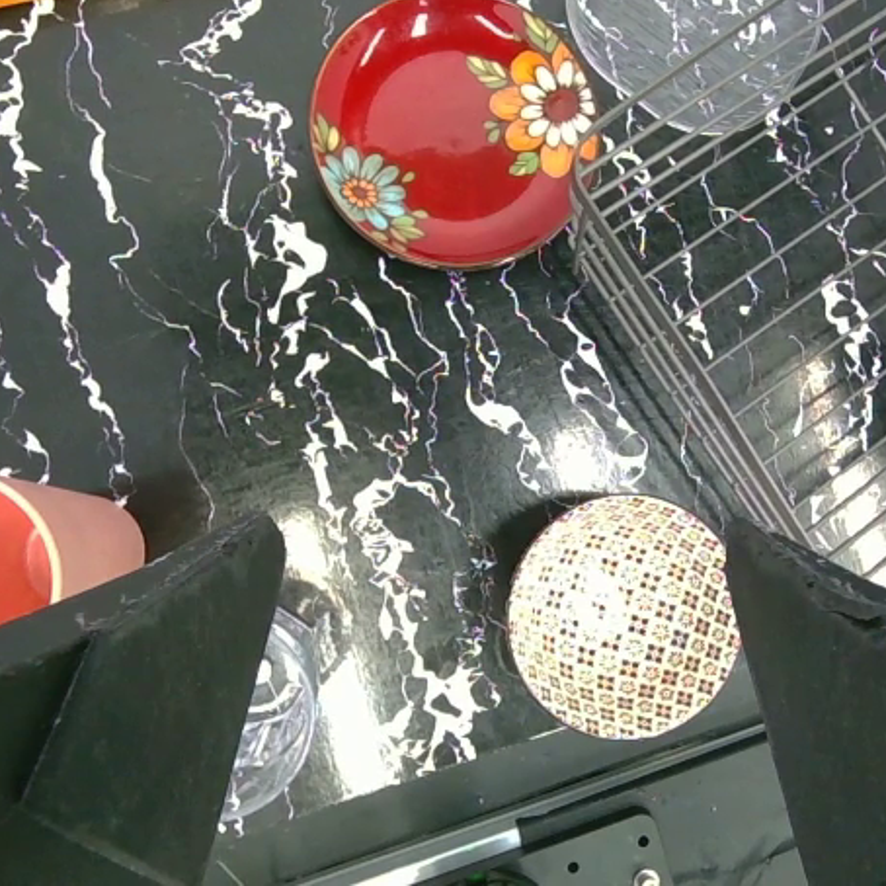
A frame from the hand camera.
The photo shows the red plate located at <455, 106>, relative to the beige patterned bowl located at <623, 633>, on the left.
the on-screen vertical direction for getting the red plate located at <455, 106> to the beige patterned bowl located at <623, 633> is down
